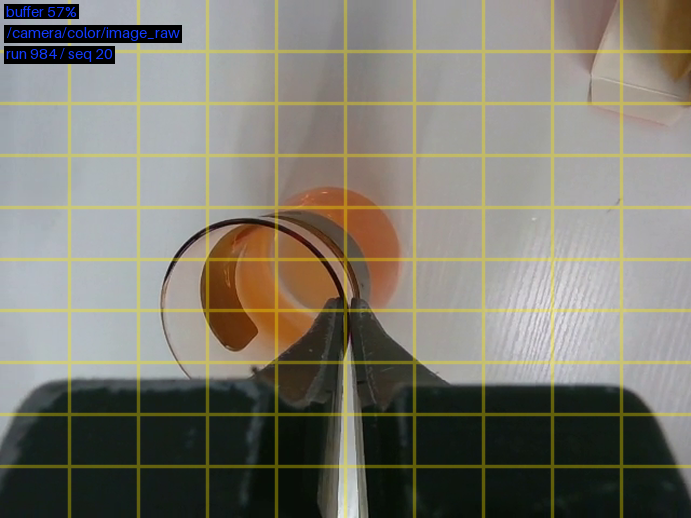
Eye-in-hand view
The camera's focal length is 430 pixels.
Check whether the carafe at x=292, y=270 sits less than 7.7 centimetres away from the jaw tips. no
